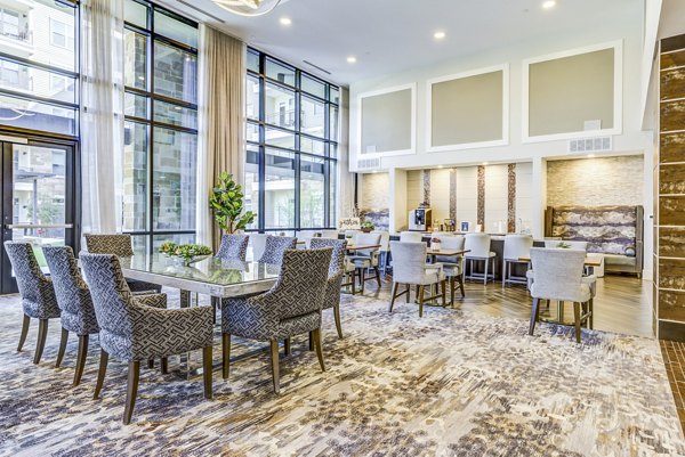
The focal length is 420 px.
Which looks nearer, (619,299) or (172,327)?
(172,327)

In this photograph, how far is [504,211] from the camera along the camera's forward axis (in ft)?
32.3

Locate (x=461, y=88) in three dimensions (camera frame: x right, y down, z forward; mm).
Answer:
(2762, -3250, 9641)

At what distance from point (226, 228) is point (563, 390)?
252 inches

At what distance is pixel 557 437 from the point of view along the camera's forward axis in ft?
7.70

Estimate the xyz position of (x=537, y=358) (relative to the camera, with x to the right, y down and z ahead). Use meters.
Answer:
(1.70, 1.14, 3.64)

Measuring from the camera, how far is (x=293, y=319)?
3.04 m

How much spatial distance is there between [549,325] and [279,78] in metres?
7.97

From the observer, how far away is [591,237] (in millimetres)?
8922

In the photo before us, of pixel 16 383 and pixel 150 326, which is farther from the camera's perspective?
pixel 16 383

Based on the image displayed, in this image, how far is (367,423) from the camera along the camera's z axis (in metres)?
2.48

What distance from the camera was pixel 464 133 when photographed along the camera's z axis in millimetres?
9625

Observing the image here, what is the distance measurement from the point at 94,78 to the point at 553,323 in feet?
23.6

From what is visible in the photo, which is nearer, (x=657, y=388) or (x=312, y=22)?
(x=657, y=388)

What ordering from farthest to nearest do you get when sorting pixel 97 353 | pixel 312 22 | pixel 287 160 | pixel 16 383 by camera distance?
pixel 287 160, pixel 312 22, pixel 97 353, pixel 16 383

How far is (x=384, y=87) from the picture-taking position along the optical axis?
10.9 metres

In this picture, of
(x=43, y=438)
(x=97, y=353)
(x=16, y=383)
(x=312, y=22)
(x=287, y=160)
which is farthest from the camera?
(x=287, y=160)

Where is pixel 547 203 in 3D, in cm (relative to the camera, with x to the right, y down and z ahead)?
(465, -57, 945)

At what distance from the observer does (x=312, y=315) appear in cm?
319

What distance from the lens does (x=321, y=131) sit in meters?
11.1

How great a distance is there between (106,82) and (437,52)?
6658 mm

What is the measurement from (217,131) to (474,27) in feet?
17.6

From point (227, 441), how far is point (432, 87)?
31.1 feet
